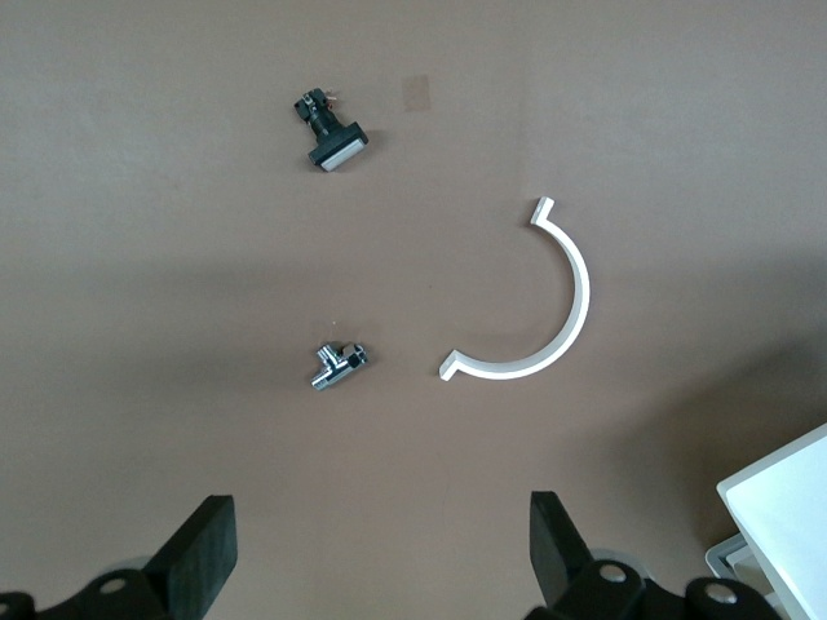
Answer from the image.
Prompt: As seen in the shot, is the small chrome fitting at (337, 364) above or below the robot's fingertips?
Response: above

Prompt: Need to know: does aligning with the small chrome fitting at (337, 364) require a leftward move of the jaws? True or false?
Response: true

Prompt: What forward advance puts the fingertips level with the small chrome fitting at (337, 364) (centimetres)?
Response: 31.4 centimetres

